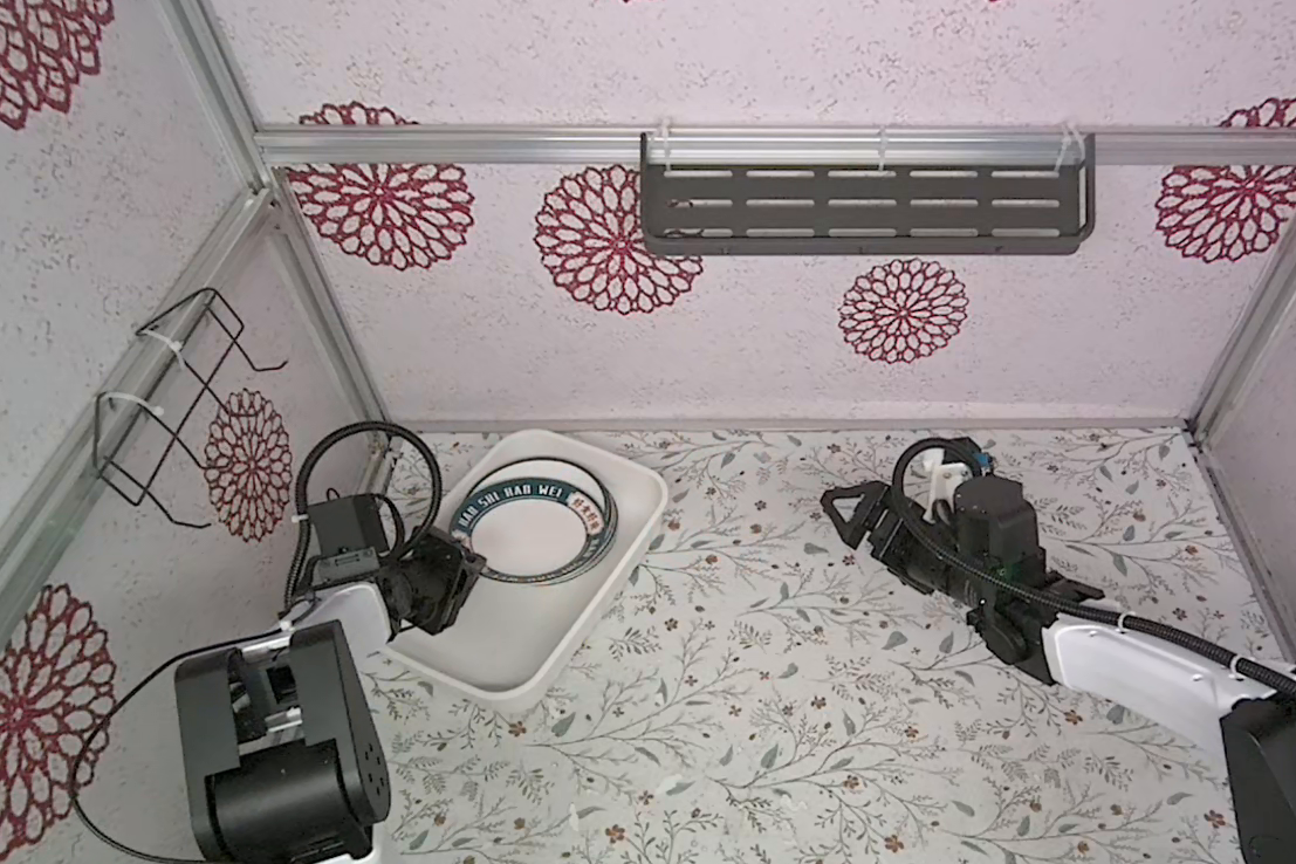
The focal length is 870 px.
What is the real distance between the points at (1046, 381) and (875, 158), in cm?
45.5
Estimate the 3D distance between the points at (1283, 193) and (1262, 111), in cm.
12.2
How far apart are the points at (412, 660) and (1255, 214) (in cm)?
110.0
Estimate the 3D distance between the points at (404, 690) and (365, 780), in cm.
50.4
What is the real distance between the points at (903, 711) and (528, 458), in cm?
56.7
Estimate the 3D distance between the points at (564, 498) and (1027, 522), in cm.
59.9
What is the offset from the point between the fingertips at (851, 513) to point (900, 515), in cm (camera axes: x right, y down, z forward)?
3.3, 0.2, -10.6
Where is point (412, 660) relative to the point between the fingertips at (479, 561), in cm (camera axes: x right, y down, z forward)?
-4.7, 10.1, -7.5
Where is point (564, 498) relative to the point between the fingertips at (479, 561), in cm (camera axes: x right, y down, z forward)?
7.7, -7.3, 9.2
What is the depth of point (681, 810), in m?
0.895
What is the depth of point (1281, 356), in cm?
113.5
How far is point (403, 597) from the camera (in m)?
0.782
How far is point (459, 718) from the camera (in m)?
0.961
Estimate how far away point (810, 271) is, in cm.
110.8
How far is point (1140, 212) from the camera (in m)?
1.044
